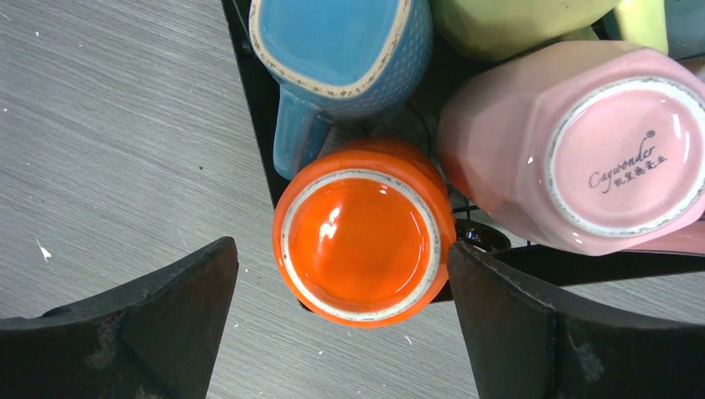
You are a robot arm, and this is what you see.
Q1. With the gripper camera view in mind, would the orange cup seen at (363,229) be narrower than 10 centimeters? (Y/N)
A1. Y.

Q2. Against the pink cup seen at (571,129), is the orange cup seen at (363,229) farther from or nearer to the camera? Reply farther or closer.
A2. farther

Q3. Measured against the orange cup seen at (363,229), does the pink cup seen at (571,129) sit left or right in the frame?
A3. right

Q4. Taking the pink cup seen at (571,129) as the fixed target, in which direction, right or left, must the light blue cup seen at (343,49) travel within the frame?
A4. right

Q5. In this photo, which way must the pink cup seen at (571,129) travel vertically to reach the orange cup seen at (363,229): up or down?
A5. down

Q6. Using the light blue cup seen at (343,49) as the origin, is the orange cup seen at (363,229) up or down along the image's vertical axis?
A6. down

